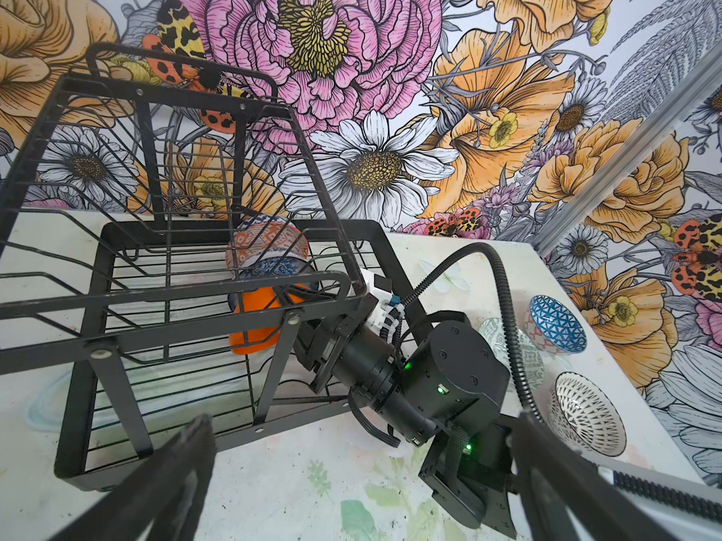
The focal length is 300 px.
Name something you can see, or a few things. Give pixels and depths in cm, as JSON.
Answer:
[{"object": "raised basket tier", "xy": [168, 155], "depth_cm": 46.5}]

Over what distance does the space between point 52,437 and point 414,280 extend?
527 mm

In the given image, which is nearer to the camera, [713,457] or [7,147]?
[7,147]

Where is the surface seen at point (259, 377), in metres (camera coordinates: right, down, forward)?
(-0.127, 0.126, 0.389)

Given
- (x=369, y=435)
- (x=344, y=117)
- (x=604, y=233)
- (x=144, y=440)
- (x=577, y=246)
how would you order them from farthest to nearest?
(x=577, y=246) > (x=604, y=233) > (x=344, y=117) > (x=369, y=435) > (x=144, y=440)

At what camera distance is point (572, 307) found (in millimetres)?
714

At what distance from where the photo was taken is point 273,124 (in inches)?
18.34

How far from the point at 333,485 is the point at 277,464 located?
6.8 cm

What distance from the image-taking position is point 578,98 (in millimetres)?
555

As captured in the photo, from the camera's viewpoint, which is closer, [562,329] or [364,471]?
[364,471]

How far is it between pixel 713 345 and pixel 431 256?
54.6 cm

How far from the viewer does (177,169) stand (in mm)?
484

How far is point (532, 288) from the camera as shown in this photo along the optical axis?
2.335 feet

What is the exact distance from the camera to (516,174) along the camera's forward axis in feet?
2.17

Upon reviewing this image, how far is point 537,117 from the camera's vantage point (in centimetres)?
56.6

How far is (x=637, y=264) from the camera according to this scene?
67.4 cm

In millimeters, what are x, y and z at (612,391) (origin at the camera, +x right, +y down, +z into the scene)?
(490, 220, 586)

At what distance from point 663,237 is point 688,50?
328 millimetres
